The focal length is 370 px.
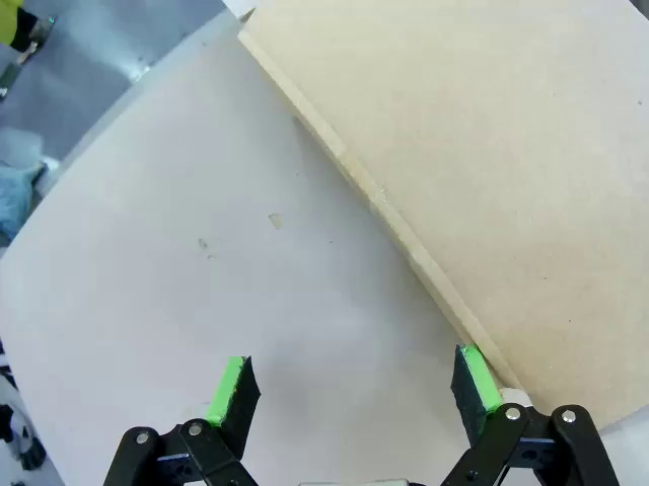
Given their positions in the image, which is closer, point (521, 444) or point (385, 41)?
point (521, 444)

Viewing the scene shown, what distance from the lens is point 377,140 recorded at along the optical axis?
13.8 cm

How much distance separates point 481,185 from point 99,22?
7.147ft

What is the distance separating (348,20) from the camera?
0.127 meters

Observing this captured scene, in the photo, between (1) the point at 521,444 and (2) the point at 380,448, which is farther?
(2) the point at 380,448

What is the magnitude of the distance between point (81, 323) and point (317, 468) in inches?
9.49

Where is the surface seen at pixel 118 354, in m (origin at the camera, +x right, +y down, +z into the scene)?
(-0.181, 0.079, 0.268)

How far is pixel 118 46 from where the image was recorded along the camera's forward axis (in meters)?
1.320

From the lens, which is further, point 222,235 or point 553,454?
point 222,235

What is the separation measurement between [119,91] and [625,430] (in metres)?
1.823

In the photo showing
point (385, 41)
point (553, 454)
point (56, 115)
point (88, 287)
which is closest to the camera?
point (553, 454)

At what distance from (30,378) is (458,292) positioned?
424mm

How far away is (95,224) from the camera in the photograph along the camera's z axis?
0.283 m

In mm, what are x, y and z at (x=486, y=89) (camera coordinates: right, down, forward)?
(53, -60, 110)

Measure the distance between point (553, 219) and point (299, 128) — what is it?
0.197 metres

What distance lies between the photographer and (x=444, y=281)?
14.0 centimetres

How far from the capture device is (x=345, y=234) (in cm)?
24.3

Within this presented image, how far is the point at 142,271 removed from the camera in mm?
269

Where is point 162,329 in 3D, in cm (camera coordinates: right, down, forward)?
(-13.2, 5.3, 26.1)

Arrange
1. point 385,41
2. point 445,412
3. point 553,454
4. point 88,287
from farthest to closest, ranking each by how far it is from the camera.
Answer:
point 88,287 → point 445,412 → point 385,41 → point 553,454

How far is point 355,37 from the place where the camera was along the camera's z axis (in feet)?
0.419

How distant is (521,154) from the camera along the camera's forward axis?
11.1cm

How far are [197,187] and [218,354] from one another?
12.8 cm
